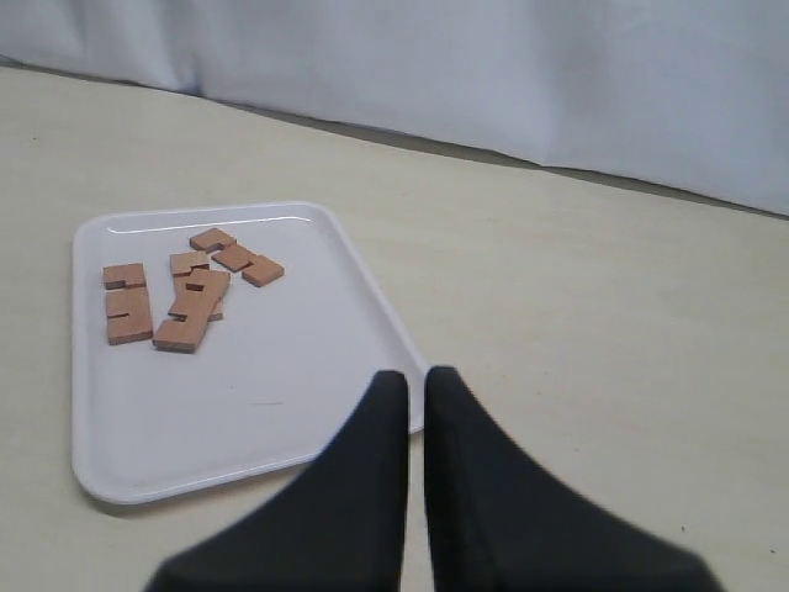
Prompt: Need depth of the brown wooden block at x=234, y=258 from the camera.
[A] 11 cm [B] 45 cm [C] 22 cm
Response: [B] 45 cm

